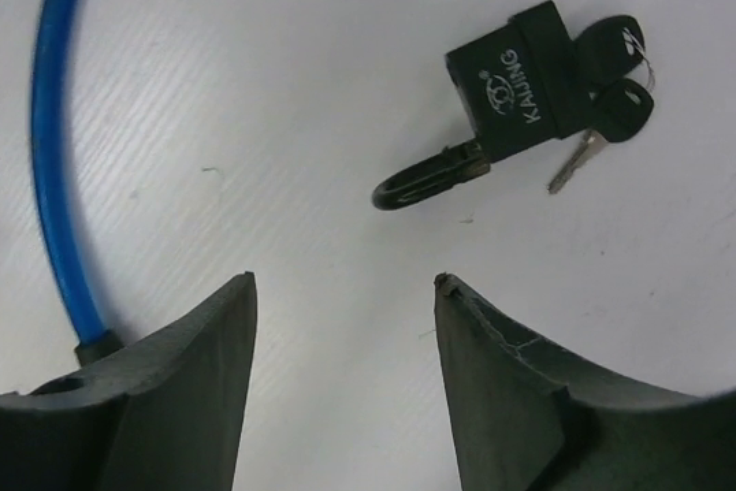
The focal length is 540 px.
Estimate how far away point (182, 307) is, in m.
0.27
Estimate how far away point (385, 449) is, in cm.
28.6
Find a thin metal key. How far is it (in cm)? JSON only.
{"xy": [594, 142], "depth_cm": 25.5}
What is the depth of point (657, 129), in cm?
25.7
